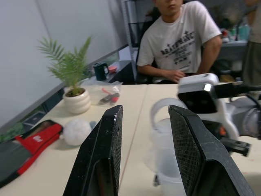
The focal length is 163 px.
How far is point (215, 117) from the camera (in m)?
0.209
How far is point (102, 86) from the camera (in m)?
0.718
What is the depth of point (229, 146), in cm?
17.6
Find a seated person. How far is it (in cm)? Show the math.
Location: (179, 39)
Edge pixels: (143, 34), (219, 50)
Size in pixels = √((219 - 143)² + (50 - 34)²) = 78 px
True size ≈ 49.0 cm
Depth = focal length · true size / size in pixels = 163 · 49.0 / 78 = 102.4 cm
